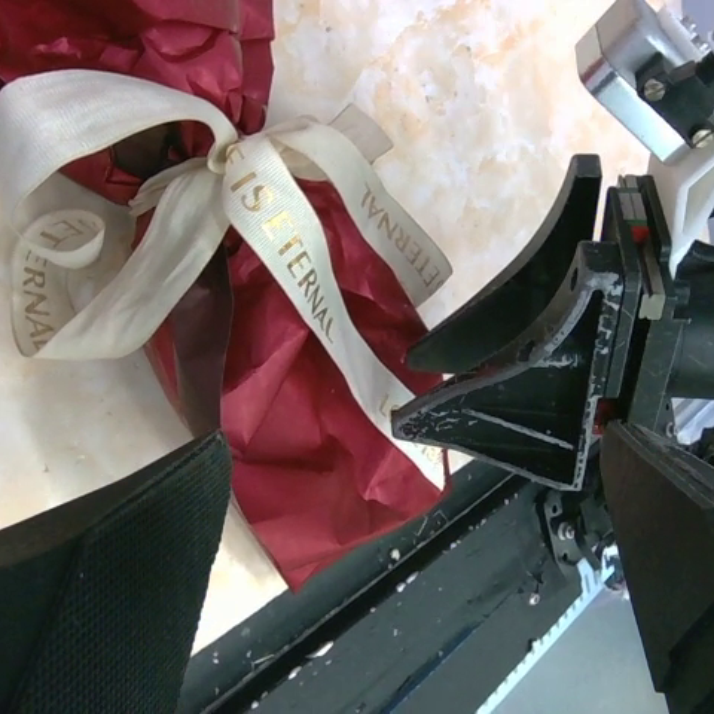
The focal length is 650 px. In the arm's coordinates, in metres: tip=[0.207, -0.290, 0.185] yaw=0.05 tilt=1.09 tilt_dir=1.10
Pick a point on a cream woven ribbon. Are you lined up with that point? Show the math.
Cream woven ribbon: pixel (64, 112)
Spot straight below the gripper: (146, 404)
Gap right in the image ≈ -0.059 m
Gap up in the image ≈ 0.079 m
Image right, in the arm's axes = (cos(yaw), sin(yaw)) = (cos(0.05), sin(0.05)) = (0.999, 0.050)
Image up, in the arm's axes = (-sin(yaw), cos(yaw)) = (-0.050, 0.999)
Move = gap right × image right + gap up × image up = -0.059 × (0.999, 0.050) + 0.079 × (-0.050, 0.999) = (-0.063, 0.076) m
New position = tip + move = (0.207, -0.290) + (-0.063, 0.076) = (0.144, -0.214) m
Distance to move = √((-0.063)² + 0.076²) = 0.099 m
Lined up (within 0.02 m)? 0.099 ≥ 0.02, so no
